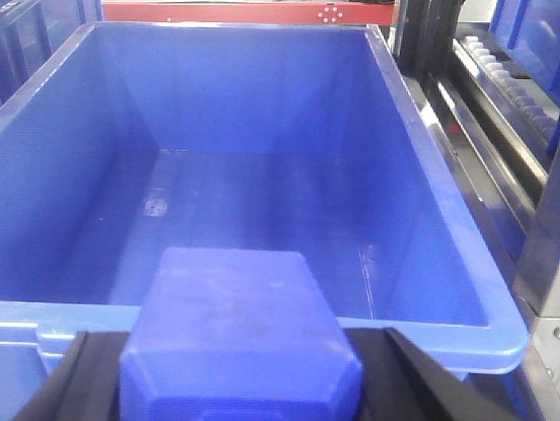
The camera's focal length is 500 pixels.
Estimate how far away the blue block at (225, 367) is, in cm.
7.9
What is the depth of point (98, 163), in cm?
61.1
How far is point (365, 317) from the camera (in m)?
0.46
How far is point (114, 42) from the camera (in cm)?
61.4
